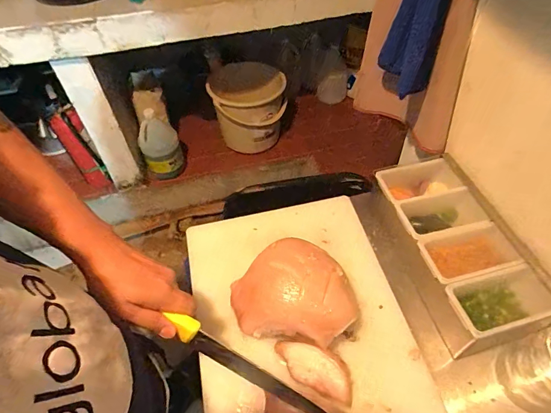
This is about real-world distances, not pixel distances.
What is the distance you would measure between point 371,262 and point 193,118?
1.399 metres

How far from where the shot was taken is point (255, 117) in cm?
140.6

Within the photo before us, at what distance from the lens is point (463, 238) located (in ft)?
1.796

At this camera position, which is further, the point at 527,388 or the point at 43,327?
the point at 527,388

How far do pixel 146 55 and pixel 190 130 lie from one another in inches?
14.57

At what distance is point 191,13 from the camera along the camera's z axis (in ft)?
3.424

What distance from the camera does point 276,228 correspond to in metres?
0.635

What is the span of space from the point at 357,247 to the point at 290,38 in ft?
3.954

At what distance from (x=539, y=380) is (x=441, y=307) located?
14.0cm

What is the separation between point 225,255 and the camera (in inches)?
23.84

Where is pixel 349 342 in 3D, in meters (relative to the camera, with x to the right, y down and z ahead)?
(0.105, 0.193, 0.513)

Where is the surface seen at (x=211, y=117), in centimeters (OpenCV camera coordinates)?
(-30.7, -42.4, 175.5)

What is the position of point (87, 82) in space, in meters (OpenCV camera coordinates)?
(-0.557, -0.366, 1.097)

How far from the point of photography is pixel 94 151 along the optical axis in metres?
1.300

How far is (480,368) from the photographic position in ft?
1.618

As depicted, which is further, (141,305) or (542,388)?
(542,388)

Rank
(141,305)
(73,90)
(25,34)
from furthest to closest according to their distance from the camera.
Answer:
(73,90), (25,34), (141,305)

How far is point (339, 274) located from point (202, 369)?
0.225 m

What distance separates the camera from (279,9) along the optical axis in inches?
42.01

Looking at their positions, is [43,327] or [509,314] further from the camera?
[509,314]

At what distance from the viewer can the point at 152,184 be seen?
4.693ft

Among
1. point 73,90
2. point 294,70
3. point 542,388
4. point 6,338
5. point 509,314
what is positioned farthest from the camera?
point 294,70

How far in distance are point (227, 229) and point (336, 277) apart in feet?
0.743
